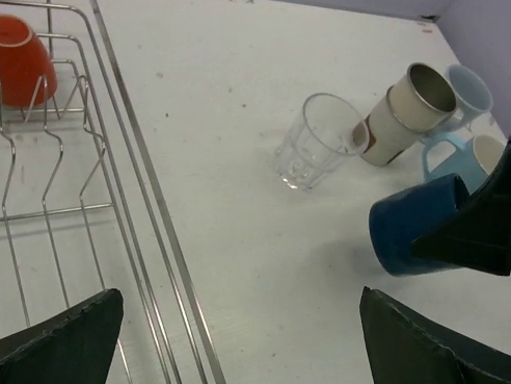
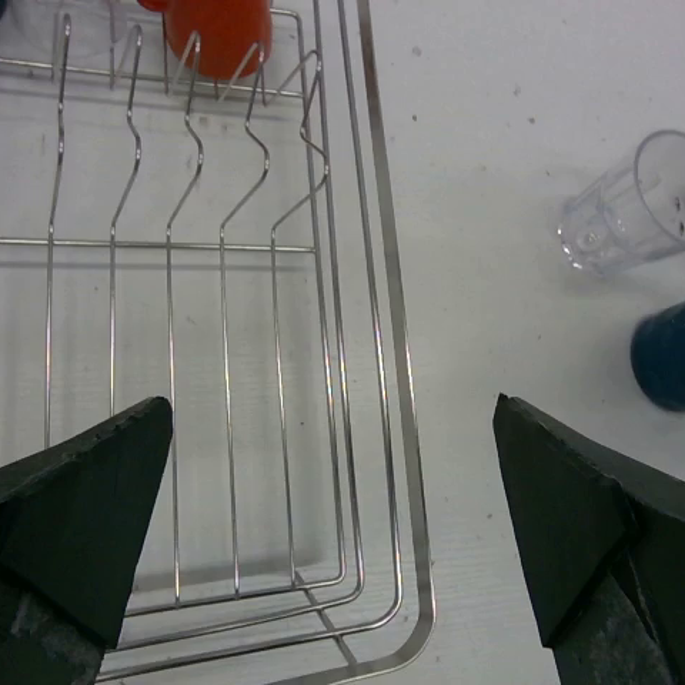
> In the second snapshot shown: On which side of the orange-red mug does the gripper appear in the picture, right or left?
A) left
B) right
B
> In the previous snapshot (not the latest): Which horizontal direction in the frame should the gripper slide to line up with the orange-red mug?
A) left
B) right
A
